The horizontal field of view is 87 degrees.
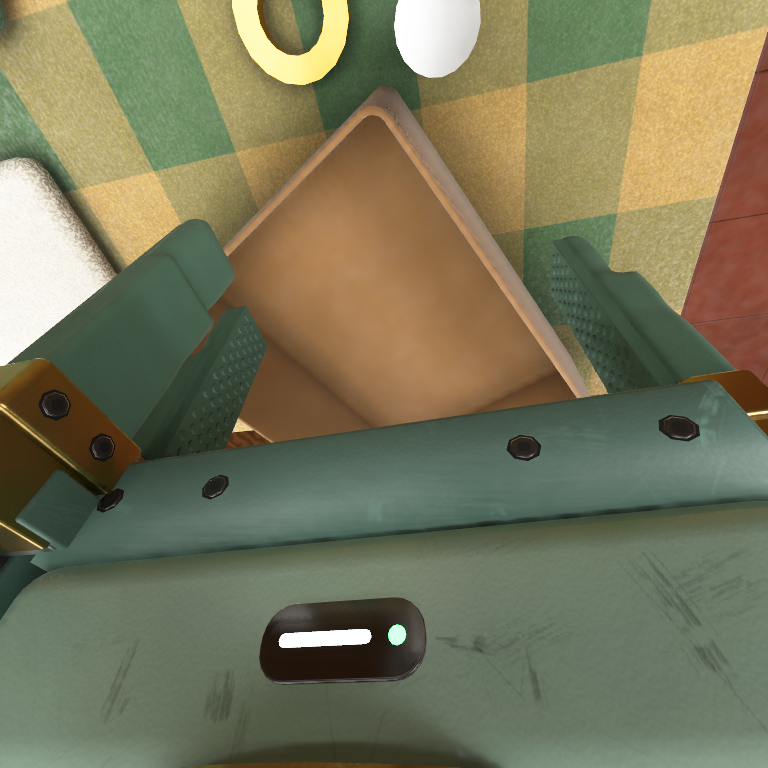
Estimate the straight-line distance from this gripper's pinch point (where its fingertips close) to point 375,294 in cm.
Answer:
27.9

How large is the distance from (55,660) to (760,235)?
1.57 m

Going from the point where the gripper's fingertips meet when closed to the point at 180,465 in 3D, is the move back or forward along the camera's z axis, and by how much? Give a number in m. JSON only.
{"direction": "back", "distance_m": 0.075}

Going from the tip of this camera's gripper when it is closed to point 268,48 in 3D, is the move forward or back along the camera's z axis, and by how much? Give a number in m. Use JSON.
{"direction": "forward", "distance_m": 0.138}

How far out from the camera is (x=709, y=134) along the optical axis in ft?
1.04

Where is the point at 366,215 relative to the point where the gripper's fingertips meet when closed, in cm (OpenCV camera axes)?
(-2.0, -12.3, 22.0)

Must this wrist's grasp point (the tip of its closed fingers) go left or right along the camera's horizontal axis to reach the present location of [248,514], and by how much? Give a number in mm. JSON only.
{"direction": "left", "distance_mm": 25}

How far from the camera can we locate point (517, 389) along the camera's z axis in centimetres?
48.9

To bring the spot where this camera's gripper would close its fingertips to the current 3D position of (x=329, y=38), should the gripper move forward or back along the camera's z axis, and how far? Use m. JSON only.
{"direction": "forward", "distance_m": 0.133}

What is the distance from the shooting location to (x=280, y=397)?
0.43 metres

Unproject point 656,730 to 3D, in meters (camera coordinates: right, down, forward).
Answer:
(0.023, 0.029, 0.034)

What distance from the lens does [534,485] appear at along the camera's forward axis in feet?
0.18

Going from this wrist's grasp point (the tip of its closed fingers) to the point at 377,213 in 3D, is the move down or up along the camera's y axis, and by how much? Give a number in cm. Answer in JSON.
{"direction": "up", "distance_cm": 12.4}

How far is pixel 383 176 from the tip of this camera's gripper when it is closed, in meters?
0.25

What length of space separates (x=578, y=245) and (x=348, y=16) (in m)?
0.27

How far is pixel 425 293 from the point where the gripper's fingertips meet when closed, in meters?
0.28

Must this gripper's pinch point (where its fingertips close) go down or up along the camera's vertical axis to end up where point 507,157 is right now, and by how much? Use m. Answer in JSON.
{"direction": "up", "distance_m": 0.157}

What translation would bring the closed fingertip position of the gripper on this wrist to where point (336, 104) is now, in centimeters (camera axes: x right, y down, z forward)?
(-4.2, -19.0, 16.9)

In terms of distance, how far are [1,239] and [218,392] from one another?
1.384ft

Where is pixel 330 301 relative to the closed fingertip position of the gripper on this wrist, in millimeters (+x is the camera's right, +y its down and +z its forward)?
(-61, -57, 280)
